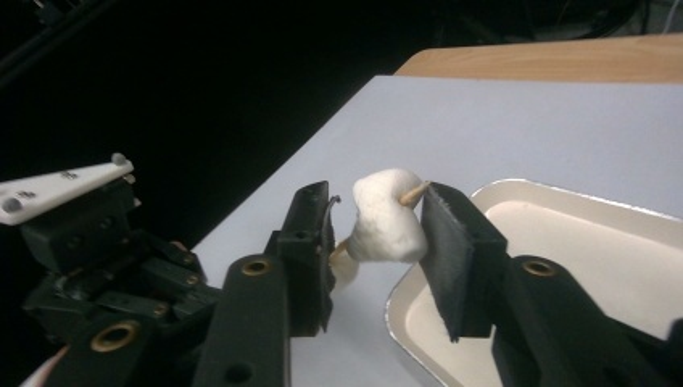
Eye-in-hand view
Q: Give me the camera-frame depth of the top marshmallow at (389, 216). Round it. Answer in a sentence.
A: The camera sees the top marshmallow at (389, 216) at a depth of 10 centimetres.
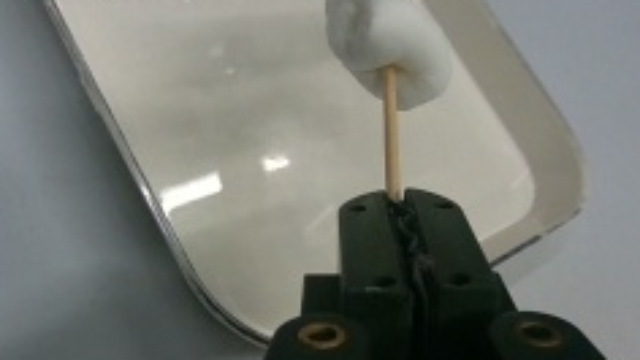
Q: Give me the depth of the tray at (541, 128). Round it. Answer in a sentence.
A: The camera sees the tray at (541, 128) at a depth of 21 centimetres.
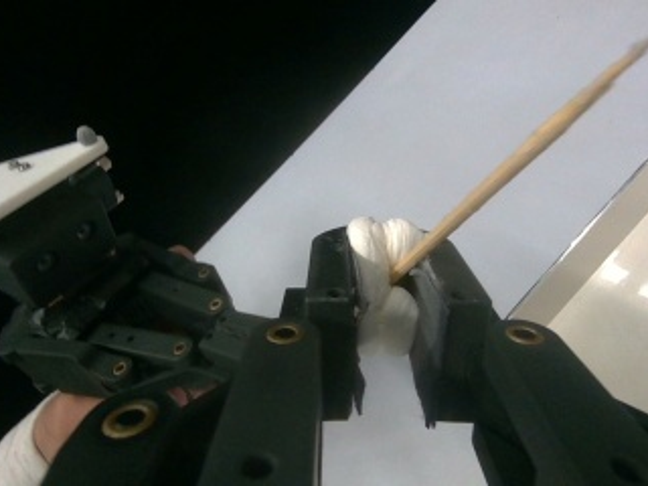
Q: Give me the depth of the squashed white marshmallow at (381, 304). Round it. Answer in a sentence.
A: The camera sees the squashed white marshmallow at (381, 304) at a depth of 9 centimetres.
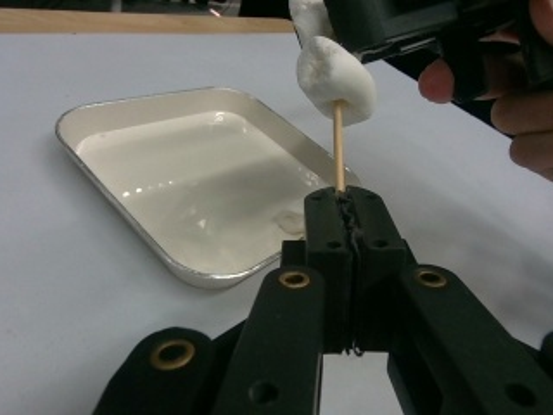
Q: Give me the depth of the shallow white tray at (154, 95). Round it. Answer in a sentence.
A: The camera sees the shallow white tray at (154, 95) at a depth of 27 centimetres.
